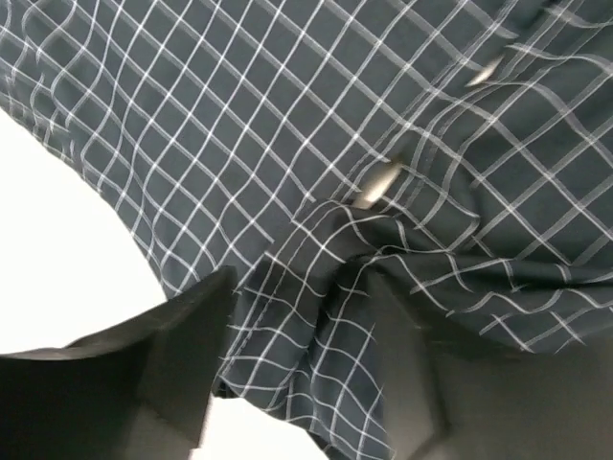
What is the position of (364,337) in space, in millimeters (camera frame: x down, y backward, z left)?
(51, -175, -23)

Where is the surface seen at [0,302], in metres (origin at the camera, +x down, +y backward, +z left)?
(0.081, -0.403, 0.342)

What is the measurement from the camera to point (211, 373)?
0.372 ft

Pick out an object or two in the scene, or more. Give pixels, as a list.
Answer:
- pillowcase [288,145]

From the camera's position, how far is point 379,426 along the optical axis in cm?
17.6

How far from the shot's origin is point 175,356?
84 mm

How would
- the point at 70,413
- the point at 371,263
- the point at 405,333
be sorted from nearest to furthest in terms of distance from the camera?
the point at 70,413, the point at 405,333, the point at 371,263

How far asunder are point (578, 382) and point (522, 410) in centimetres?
1.1

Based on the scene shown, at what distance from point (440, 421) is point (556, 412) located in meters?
0.028

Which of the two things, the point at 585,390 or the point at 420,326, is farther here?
the point at 420,326

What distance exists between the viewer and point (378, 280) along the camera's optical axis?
126 millimetres

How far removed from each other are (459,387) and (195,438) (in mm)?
78

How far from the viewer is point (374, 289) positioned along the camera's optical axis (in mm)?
126

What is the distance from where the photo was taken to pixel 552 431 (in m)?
0.038

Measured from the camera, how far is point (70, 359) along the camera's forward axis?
0.173ft

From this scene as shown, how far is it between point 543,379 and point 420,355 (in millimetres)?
34

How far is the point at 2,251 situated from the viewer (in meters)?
0.396

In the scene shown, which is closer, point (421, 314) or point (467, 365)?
point (467, 365)
